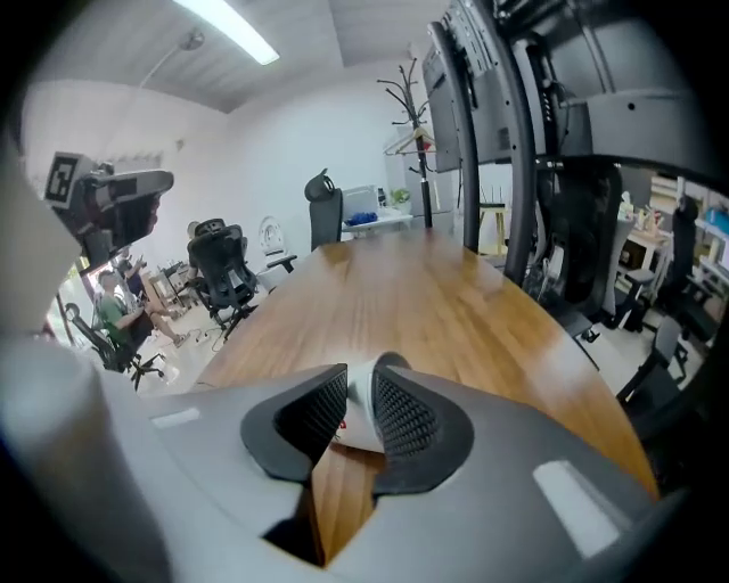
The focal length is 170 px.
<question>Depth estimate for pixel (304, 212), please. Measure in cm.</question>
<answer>213.1 centimetres</answer>
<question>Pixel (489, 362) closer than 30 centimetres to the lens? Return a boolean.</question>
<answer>True</answer>
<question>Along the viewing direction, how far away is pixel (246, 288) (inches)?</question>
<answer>57.1 inches</answer>
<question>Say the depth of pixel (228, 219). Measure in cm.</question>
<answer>211.9 centimetres</answer>
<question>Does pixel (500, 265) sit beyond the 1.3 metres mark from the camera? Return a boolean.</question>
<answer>False</answer>
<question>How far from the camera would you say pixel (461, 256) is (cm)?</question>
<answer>44.4 centimetres</answer>
